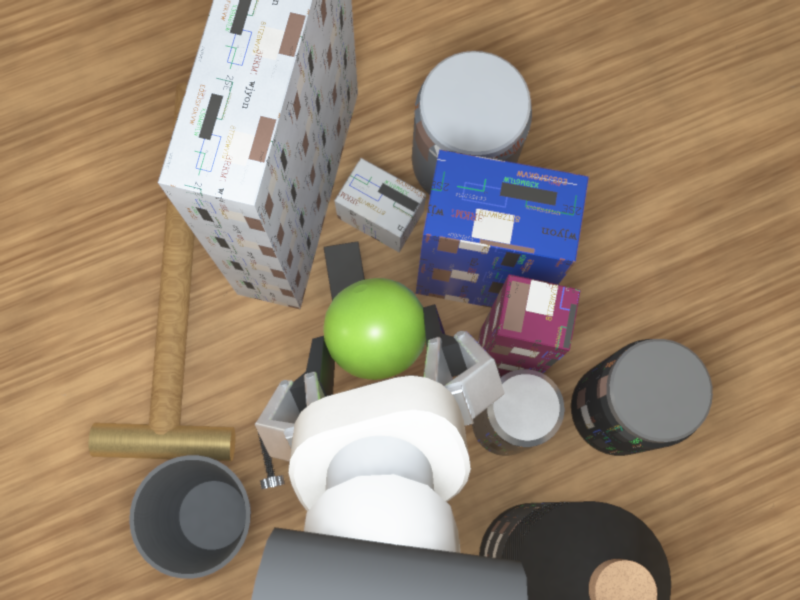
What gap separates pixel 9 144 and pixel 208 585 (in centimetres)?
40.7

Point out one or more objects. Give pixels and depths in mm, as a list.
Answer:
- can (520, 414): 680 mm

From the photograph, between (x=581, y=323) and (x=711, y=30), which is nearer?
(x=581, y=323)

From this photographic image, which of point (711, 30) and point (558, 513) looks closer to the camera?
point (558, 513)

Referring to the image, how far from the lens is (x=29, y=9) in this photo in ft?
2.89

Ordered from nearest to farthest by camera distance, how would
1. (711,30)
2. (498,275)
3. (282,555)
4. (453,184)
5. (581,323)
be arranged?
(282,555)
(453,184)
(498,275)
(581,323)
(711,30)

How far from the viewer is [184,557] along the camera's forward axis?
2.427 ft

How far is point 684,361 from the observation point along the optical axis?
0.68 metres

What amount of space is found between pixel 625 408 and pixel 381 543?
0.33 metres

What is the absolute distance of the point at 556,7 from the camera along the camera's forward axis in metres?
0.89

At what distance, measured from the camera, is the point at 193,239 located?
0.82 metres

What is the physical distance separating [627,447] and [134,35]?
1.784ft

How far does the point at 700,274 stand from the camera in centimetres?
83.9

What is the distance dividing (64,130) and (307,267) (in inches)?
9.79

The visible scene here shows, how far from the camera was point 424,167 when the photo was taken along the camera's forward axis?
0.80 metres

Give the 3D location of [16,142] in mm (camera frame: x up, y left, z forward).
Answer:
(135, 328, 856)

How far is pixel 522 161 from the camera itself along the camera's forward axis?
858 mm

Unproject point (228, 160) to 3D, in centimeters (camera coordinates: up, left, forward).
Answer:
(7.6, 9.4, 54.6)
